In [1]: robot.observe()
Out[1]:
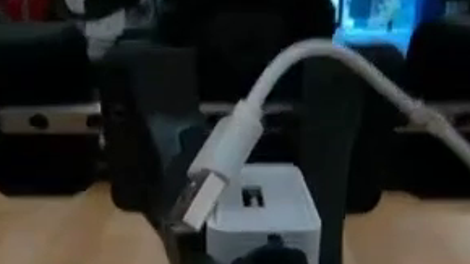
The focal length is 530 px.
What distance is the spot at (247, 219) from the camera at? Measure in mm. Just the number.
107

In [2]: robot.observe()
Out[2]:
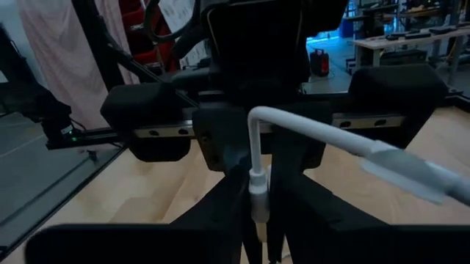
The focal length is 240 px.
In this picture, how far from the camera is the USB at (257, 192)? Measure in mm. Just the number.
93

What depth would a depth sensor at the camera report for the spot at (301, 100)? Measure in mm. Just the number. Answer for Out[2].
143

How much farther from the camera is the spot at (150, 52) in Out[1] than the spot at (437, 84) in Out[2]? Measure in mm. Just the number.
39

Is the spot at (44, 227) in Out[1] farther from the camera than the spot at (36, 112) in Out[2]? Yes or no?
no

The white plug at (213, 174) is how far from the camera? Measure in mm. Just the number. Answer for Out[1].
114

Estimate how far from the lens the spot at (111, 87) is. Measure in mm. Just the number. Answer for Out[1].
163

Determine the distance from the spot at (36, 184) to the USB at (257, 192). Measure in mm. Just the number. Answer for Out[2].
2649

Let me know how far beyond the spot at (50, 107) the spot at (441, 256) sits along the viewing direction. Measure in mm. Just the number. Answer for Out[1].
257

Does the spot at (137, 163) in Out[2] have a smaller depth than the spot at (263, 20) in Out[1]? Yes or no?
no

